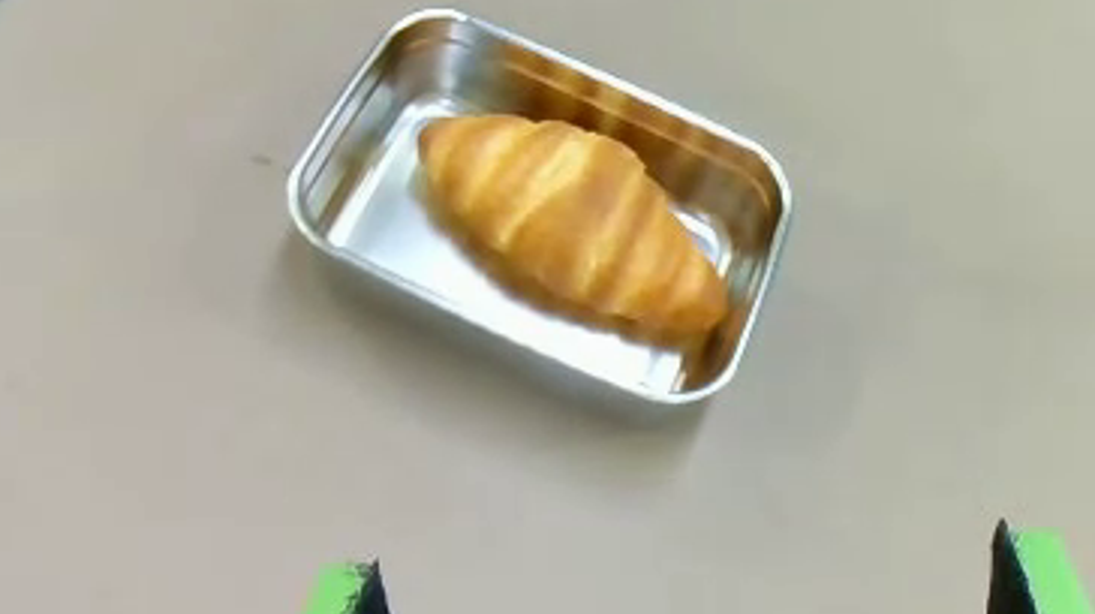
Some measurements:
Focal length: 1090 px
So how long's the golden croissant near (558, 206) in centimetres? Tell me briefly. Answer: It measures roughly 13.1cm.
The golden croissant near (558, 206) is how far from the camera in centimetres? Tell me briefly. Answer: Approximately 43.6cm.
For a two-finger grasp, how wide is the golden croissant near (558, 206) in centimetres? Tell me briefly. Answer: roughly 7.2cm
